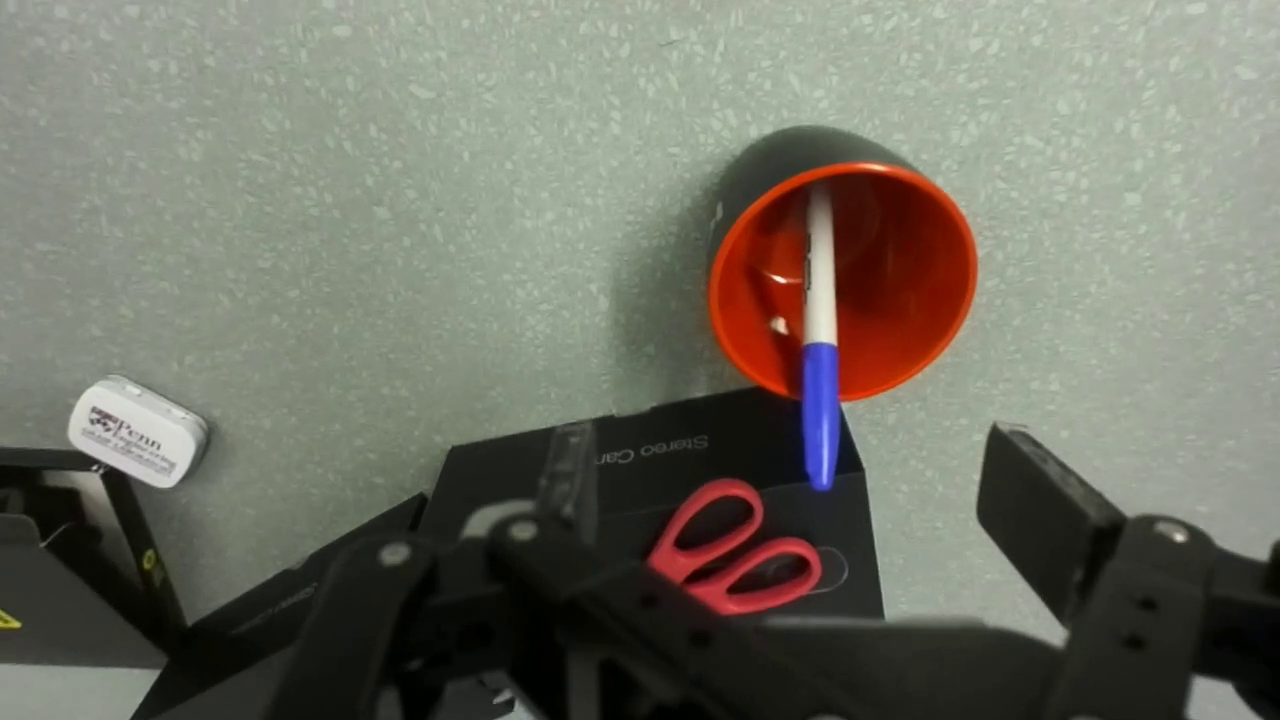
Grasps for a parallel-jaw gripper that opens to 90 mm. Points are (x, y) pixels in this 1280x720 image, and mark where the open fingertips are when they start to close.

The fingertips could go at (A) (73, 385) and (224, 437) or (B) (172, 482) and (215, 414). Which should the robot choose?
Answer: A

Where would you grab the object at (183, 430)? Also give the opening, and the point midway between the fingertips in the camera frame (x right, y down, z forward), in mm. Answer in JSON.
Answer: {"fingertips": [[63, 391], [227, 461]], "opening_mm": 87, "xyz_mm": [-268, 35, 398]}

